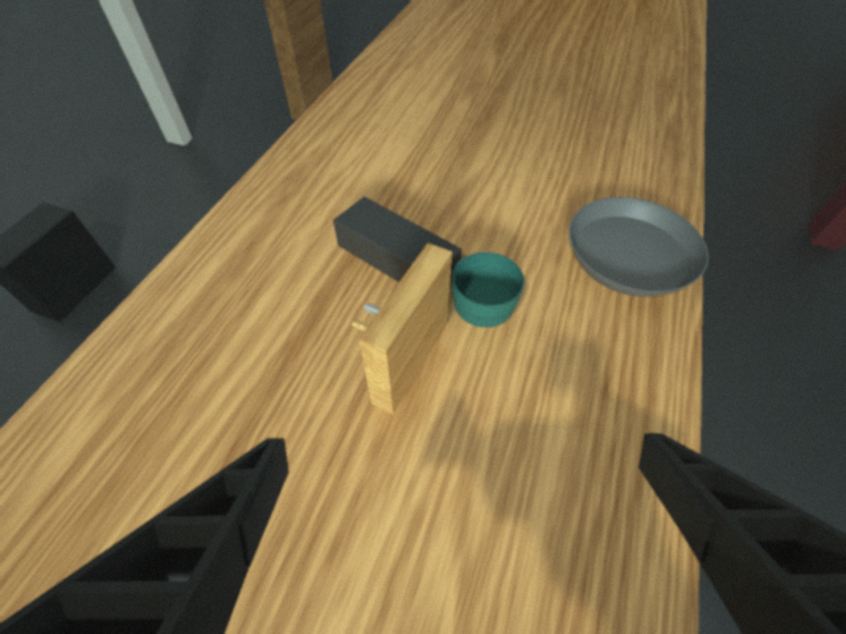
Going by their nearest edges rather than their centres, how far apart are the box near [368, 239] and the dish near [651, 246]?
~11cm

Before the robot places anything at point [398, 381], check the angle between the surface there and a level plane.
~90 degrees

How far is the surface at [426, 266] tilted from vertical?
~90 degrees

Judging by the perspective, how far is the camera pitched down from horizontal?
~53 degrees

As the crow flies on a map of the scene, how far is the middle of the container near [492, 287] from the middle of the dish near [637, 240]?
~16cm

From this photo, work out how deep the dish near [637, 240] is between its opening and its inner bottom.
~2cm

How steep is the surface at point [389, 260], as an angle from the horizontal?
~89 degrees

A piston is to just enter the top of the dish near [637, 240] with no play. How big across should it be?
~13cm

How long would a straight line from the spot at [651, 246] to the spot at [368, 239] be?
~29cm

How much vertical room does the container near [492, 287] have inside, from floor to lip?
~3cm

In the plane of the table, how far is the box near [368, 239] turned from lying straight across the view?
~38 degrees

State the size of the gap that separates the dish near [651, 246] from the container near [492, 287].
~7cm

